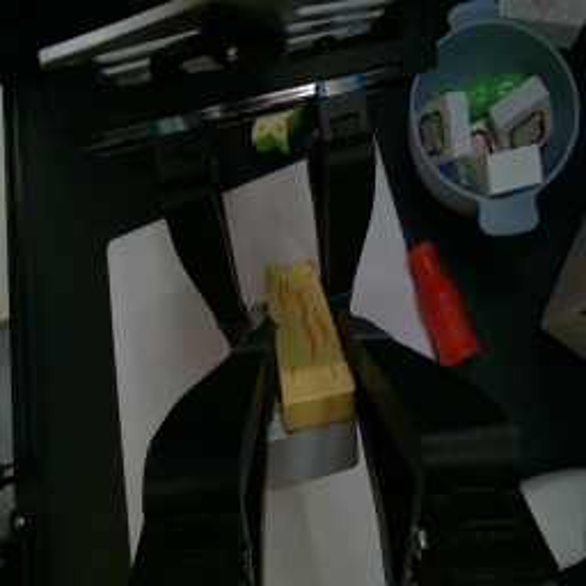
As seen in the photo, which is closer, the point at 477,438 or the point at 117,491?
the point at 477,438

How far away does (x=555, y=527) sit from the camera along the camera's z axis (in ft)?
0.778

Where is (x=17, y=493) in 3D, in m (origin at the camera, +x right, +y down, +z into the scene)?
(-0.261, 0.143, 0.335)

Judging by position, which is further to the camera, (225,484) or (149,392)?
(149,392)

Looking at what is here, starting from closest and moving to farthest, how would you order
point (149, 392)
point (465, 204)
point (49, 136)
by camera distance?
point (465, 204) < point (149, 392) < point (49, 136)

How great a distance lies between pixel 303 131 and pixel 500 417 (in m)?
0.320

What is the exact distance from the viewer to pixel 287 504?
0.295m

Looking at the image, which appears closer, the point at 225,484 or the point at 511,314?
the point at 225,484

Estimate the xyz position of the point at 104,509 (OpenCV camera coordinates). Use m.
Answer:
(-0.170, 0.146, 0.318)

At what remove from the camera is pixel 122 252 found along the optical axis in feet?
1.219

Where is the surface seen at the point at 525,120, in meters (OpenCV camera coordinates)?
(0.183, -0.102, 0.283)

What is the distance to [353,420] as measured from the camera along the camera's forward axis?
0.393 feet

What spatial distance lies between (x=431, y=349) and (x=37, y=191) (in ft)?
1.464

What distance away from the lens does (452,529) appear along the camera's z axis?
2.65 inches

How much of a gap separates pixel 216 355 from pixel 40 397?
0.608ft

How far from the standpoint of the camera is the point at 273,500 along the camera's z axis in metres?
0.297

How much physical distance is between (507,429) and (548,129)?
287 millimetres

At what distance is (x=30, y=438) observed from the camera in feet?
1.135

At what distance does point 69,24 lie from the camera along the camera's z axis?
45.2 centimetres

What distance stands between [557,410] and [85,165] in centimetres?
49.7

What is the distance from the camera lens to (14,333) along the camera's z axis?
14.78 inches

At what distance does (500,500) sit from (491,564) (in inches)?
0.42

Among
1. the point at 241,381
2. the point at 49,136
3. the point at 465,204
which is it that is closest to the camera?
the point at 241,381
